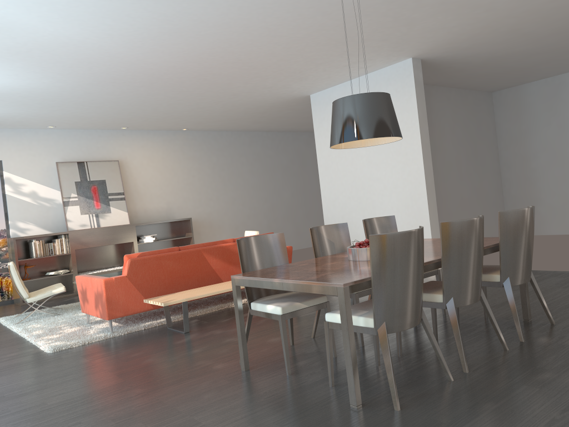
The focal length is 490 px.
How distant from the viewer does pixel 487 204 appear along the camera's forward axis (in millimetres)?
10314

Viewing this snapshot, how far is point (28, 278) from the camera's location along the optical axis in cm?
883

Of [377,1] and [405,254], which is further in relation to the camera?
[377,1]

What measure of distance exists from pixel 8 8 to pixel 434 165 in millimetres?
7243

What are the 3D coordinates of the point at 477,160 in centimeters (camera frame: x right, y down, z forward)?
(397, -101, 1017)

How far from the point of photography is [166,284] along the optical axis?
221 inches

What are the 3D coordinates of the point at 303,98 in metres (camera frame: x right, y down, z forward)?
(0.35, -2.07, 9.18)

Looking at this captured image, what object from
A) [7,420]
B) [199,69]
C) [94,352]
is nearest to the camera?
[7,420]

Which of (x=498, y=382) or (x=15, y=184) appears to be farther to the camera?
(x=15, y=184)

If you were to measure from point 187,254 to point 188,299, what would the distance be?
0.79 metres

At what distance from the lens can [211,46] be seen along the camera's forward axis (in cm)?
580

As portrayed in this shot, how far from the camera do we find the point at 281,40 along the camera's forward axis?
5.88 metres

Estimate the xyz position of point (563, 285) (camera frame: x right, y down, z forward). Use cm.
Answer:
(301, 82, 531)

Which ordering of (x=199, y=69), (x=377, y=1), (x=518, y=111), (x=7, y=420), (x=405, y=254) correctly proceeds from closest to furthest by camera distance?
(x=405, y=254), (x=7, y=420), (x=377, y=1), (x=199, y=69), (x=518, y=111)

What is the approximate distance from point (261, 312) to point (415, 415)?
140cm

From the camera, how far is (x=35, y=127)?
9.15 metres

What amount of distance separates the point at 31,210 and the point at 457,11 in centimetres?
788

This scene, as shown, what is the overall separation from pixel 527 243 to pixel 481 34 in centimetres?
383

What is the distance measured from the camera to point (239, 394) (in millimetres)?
3201

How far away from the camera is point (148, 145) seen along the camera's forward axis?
10672 mm

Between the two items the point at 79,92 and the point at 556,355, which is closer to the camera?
the point at 556,355

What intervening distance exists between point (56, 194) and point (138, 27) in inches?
217

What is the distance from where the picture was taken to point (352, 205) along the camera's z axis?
8.43m
